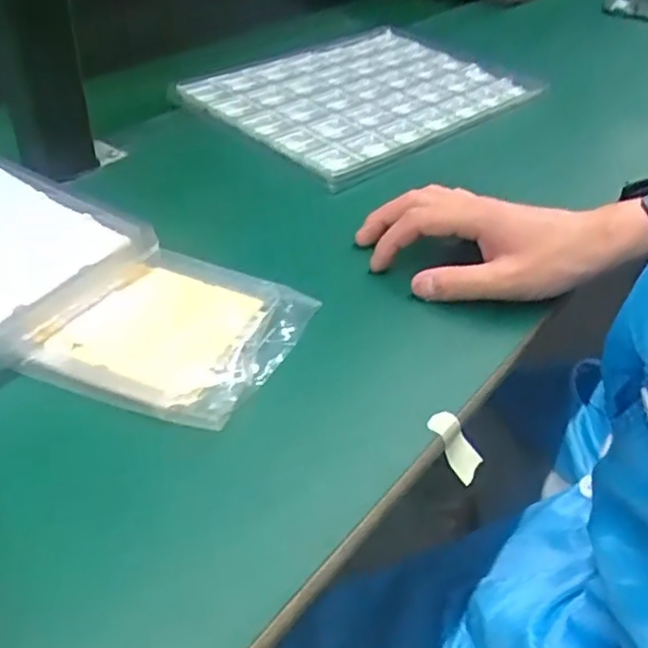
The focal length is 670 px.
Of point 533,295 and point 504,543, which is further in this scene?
point 504,543

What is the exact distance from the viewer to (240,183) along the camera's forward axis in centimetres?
59.5

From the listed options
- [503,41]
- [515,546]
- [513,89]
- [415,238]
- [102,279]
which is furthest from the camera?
[503,41]

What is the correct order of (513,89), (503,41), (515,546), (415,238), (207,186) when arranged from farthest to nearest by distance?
1. (503,41)
2. (513,89)
3. (207,186)
4. (515,546)
5. (415,238)

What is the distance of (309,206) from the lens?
0.594m

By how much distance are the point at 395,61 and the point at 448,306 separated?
411 millimetres

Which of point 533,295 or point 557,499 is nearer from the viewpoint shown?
point 533,295

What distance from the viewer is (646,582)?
357mm

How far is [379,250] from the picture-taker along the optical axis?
1.413 ft

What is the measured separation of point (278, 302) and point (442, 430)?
0.406 ft

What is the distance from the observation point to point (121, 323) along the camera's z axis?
375mm

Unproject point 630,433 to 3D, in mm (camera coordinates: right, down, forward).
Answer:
(175, 63, 379)

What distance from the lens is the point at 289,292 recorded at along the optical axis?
402 mm

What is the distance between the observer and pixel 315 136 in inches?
22.74

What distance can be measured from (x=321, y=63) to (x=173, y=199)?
0.260m

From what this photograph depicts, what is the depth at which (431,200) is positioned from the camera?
43.7cm

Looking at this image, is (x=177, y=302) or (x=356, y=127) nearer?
(x=177, y=302)

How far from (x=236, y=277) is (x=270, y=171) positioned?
0.228 meters

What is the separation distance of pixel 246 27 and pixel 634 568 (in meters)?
1.033

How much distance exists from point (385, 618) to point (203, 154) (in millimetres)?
416

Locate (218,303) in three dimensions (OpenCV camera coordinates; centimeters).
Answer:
(-6.3, -1.2, 39.8)

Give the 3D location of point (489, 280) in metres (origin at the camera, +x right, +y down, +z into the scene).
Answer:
(0.099, -0.026, 0.398)

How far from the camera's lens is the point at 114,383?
13.59 inches
